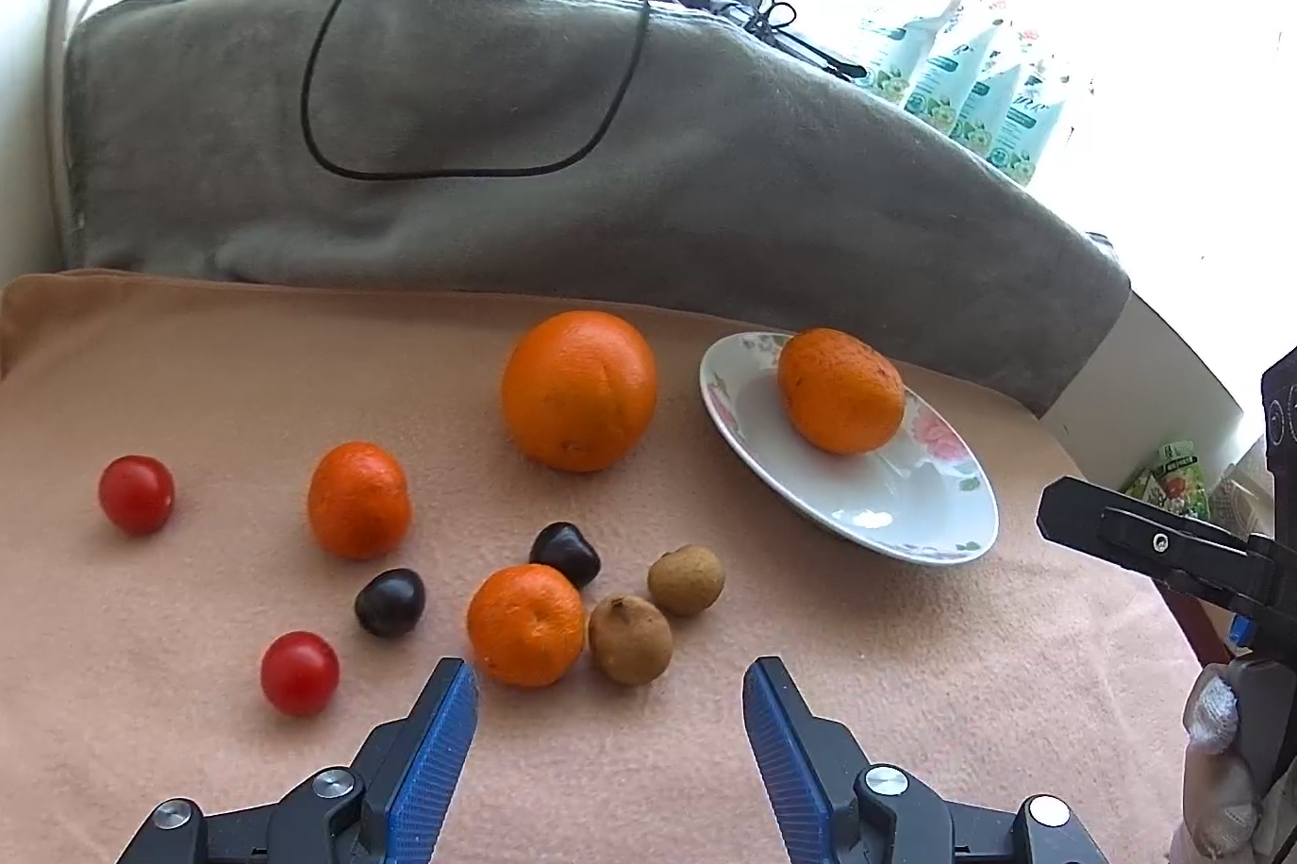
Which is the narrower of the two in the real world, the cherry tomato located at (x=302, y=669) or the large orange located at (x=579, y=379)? cherry tomato
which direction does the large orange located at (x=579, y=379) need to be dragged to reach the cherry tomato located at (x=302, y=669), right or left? left
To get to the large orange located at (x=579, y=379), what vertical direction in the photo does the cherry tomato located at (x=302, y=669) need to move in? up
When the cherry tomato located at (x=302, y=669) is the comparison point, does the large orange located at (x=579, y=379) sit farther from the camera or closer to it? farther
